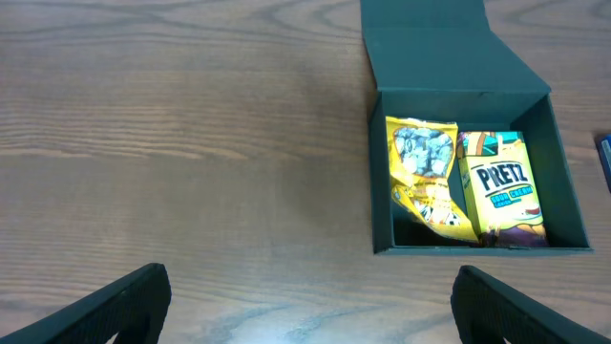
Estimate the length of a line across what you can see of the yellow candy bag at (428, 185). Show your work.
Real size ≈ 14.3 cm
Edges: (417, 120), (437, 233)
Size in the image = √((437 − 417)² + (233 − 120)²) = 115 px
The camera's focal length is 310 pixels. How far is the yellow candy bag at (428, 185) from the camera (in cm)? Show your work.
Distance = focal length × real size / size in the image = 310 × 14.3 / 115 = 38.5 cm
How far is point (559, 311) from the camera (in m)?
0.353
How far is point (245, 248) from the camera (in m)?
0.383
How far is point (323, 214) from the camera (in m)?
0.394
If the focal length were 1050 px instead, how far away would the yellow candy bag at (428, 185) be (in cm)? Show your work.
Distance = focal length × real size / size in the image = 1050 × 14.3 / 115 = 130.6 cm
